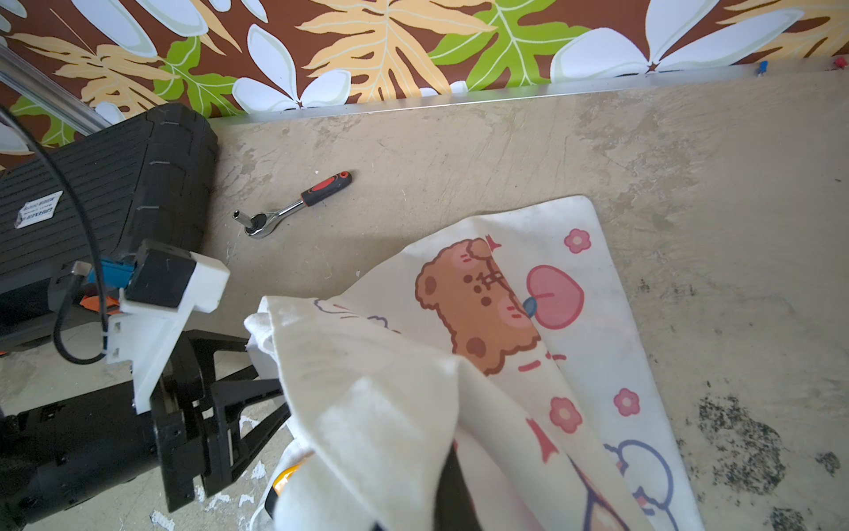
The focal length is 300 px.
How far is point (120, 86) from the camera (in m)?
0.524
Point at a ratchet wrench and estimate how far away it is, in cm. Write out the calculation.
Position in the image: (294, 207)
Endpoints: (243, 226), (340, 190)
Size in pixels = √((340 − 243)² + (226 − 190)²) = 103 px
True size ≈ 12.8 cm
Distance from the camera = focal length × true size / size in pixels = 300 × 12.8 / 103 = 37.3 cm
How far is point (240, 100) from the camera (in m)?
0.512
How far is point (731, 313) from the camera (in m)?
0.241
